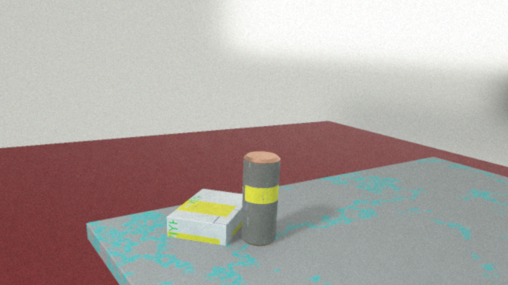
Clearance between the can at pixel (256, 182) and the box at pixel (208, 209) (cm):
1.3 cm
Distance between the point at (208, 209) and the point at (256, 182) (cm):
11.4 cm
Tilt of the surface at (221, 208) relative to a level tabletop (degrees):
0°
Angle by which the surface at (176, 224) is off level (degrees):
90°
